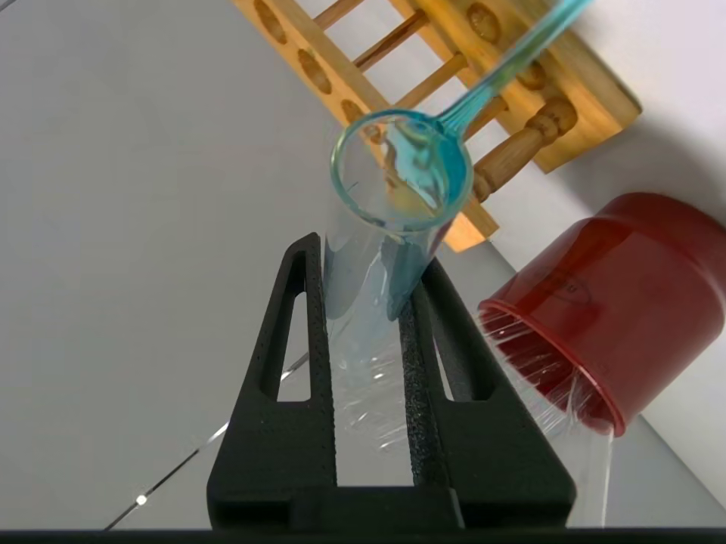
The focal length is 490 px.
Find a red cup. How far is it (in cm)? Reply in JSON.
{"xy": [622, 297], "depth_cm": 19.8}
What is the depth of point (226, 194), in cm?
41.9
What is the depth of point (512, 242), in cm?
38.0
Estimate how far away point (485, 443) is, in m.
0.073
